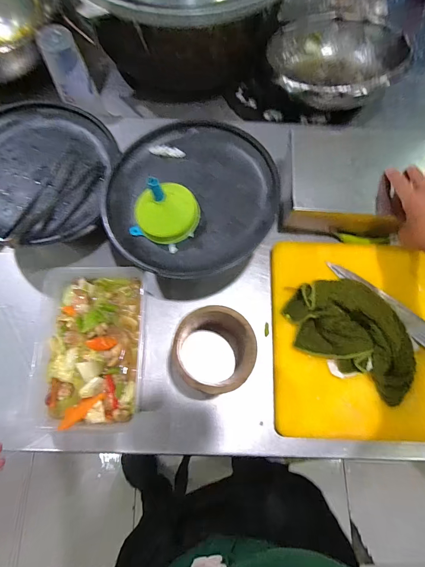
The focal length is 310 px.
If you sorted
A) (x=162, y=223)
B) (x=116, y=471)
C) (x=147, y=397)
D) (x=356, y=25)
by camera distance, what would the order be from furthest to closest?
(x=116, y=471) → (x=356, y=25) → (x=147, y=397) → (x=162, y=223)

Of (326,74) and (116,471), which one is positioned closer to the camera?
(326,74)

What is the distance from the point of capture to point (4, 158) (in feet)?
1.620

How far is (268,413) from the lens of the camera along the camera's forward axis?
1.559 ft

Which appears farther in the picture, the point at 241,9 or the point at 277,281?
the point at 241,9

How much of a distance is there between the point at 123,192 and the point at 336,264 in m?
0.356

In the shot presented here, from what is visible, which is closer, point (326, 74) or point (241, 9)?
point (241, 9)

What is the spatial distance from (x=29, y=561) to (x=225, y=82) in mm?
1726

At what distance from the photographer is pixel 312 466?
4.249 feet

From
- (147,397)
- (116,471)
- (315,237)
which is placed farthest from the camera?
(116,471)

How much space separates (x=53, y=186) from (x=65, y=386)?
0.982 ft

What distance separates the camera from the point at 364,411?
0.451m

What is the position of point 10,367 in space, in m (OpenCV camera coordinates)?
(-0.315, 0.132, 0.490)

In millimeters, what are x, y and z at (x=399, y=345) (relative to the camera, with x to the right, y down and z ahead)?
(259, 86, 435)

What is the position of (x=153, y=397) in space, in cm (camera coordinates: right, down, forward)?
(-8.9, 17.1, 47.3)

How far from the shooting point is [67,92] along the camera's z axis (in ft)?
2.020

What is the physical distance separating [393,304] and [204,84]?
62.0cm

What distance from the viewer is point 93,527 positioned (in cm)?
120.8

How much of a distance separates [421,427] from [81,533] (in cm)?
133.5

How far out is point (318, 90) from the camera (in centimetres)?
59.5

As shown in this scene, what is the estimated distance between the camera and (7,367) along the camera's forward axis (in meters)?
0.490

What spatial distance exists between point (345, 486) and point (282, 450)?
1061mm

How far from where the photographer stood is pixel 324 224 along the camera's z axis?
537 mm
